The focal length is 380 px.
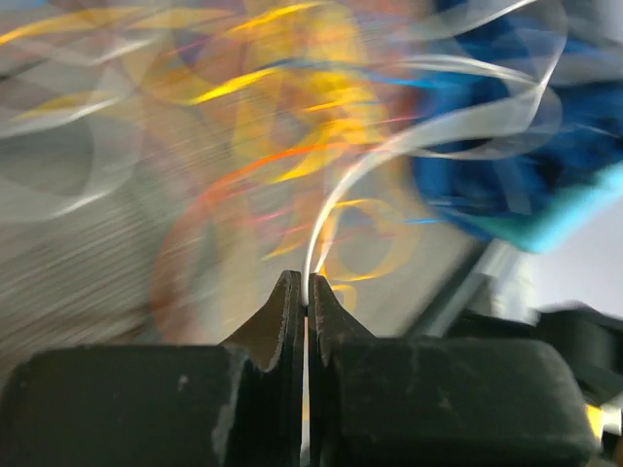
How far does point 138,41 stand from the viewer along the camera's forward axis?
165 mm

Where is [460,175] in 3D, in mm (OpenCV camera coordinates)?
(146, -59, 376)

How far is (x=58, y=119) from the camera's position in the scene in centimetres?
14.4

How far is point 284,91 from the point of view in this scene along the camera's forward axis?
0.755 feet

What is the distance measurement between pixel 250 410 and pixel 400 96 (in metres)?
0.33

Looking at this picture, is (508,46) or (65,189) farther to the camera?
(508,46)

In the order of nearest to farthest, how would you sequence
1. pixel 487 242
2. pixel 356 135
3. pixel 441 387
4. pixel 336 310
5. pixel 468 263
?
pixel 441 387 → pixel 336 310 → pixel 356 135 → pixel 468 263 → pixel 487 242

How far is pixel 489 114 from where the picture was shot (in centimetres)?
34.7

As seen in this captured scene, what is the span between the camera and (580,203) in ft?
1.30

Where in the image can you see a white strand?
(389,146)

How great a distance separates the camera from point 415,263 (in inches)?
14.31

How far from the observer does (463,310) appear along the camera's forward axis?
43.5 cm

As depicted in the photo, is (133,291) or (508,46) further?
(508,46)

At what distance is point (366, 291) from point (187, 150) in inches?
7.02

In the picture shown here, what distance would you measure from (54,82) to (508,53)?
35.7 cm

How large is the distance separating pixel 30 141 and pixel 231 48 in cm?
10.8

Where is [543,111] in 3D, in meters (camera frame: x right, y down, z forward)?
(0.209, -0.112, 0.342)

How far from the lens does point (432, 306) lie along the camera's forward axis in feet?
1.29
